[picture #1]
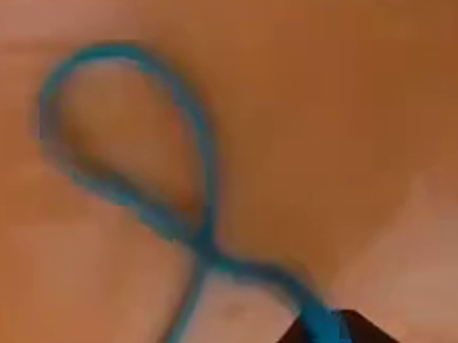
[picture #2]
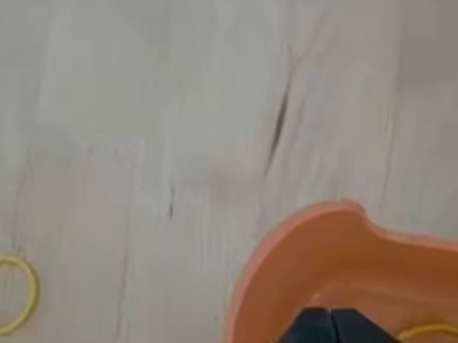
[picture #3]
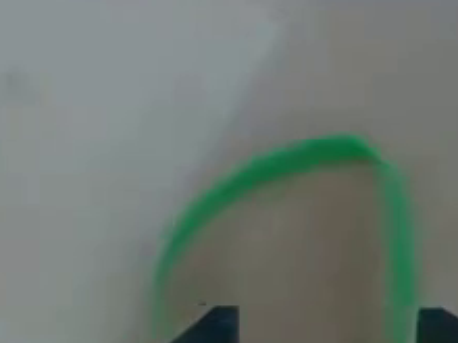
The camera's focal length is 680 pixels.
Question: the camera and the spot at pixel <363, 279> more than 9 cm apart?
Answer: Yes.

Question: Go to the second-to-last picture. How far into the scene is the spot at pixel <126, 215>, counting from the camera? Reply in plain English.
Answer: That's 26.4 cm.

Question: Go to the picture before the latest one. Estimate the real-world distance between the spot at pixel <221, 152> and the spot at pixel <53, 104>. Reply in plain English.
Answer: It's about 7.2 cm.

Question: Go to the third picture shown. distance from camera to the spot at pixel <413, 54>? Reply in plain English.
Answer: Close to 12.5 cm.

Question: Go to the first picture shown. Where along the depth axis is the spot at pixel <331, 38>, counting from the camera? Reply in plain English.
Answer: About 10.1 cm from the camera.

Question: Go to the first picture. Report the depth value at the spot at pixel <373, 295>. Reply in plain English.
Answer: About 11.7 cm.

